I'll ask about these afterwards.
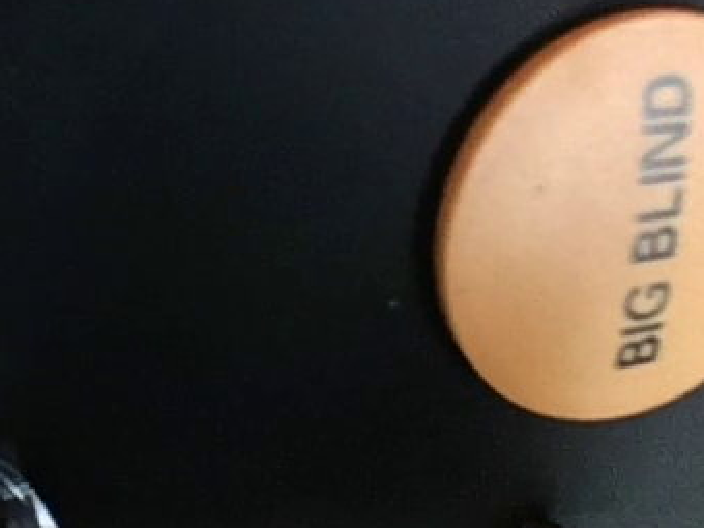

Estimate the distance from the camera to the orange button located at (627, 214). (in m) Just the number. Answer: 0.071
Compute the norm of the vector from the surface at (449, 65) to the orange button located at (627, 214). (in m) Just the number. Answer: 0.025
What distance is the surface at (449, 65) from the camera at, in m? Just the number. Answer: 0.065
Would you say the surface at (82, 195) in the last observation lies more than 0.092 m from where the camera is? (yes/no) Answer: no
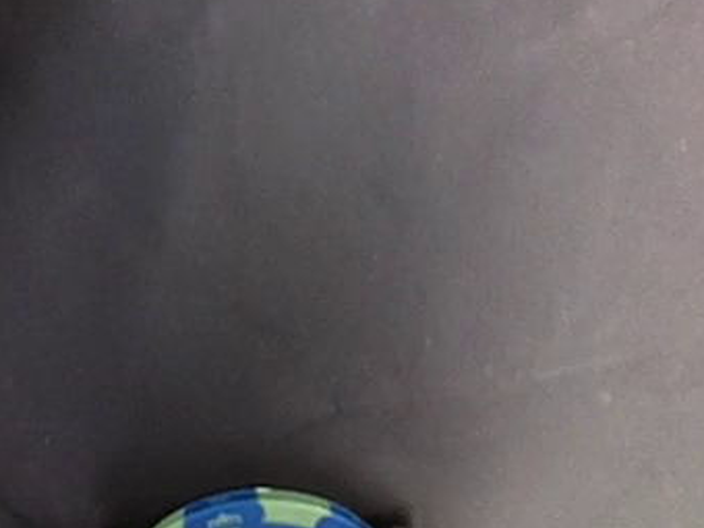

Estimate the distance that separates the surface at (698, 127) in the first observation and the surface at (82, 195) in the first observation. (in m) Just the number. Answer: 0.064
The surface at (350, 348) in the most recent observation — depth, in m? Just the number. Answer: 0.087
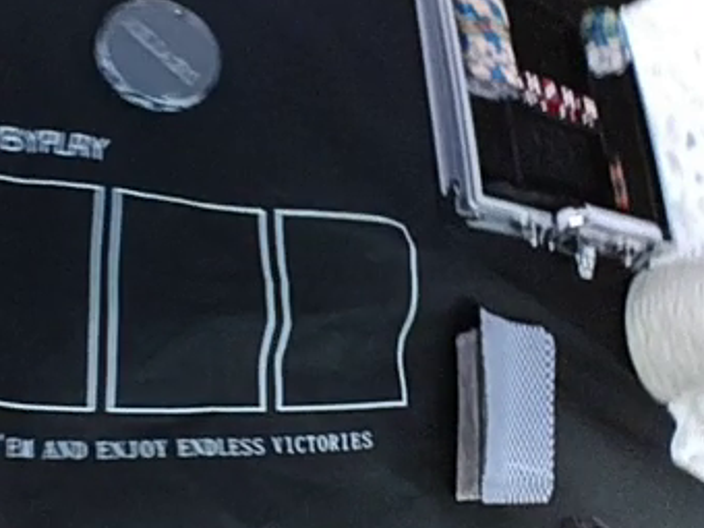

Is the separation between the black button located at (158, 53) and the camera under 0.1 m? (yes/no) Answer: no
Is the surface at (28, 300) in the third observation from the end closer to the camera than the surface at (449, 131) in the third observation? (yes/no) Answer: yes
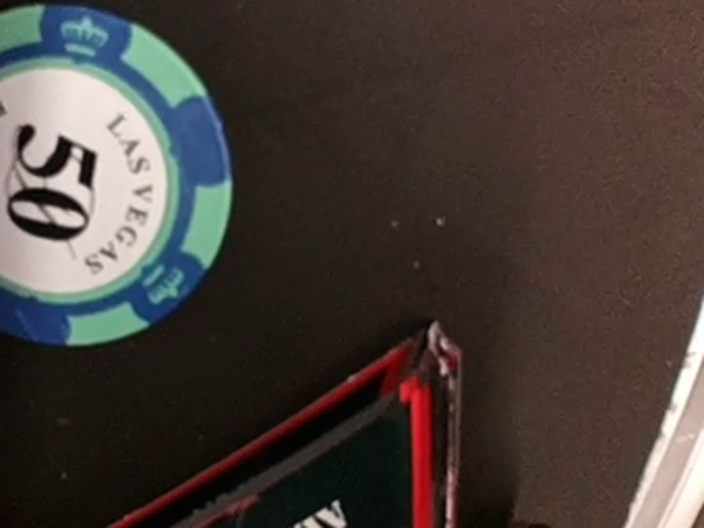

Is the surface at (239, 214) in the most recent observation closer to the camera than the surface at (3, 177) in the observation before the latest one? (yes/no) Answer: yes
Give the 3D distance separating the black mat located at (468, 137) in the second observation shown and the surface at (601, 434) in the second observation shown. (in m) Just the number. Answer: 0.048
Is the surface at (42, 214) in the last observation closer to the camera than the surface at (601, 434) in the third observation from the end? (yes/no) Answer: yes
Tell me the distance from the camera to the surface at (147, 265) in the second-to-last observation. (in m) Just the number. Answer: 0.289
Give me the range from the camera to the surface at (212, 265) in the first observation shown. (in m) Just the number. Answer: 0.072
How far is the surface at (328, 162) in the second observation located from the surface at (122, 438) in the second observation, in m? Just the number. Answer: 0.045
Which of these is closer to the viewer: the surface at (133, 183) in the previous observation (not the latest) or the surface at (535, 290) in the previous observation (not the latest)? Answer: surface at (133, 183) in the previous observation (not the latest)
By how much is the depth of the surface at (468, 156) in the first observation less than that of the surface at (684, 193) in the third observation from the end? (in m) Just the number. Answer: 0.021
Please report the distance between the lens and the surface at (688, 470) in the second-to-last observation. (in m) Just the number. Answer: 0.443
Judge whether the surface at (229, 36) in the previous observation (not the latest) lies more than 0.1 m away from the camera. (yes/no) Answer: yes
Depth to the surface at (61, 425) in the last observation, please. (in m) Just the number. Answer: 0.084
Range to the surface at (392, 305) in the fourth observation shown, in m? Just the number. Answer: 0.087
